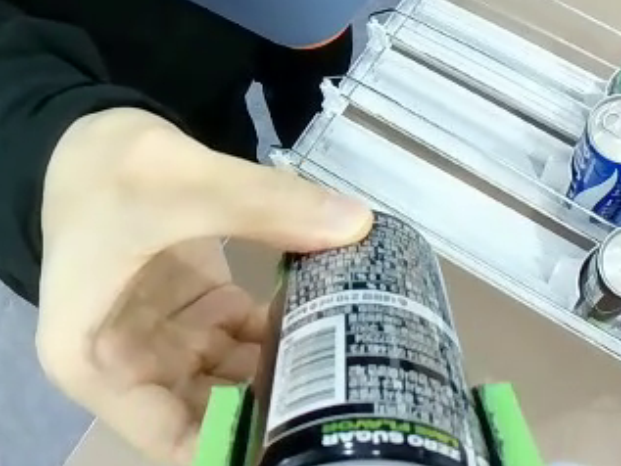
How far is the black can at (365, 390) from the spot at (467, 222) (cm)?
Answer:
46.7
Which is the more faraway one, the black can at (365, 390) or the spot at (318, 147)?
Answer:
spot at (318, 147)
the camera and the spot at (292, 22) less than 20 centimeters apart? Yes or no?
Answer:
No.
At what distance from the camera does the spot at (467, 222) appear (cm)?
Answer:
57.7
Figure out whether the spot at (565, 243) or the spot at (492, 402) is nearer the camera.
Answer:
spot at (492, 402)
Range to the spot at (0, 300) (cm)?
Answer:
166.4
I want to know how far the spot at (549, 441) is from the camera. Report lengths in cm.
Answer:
52.0
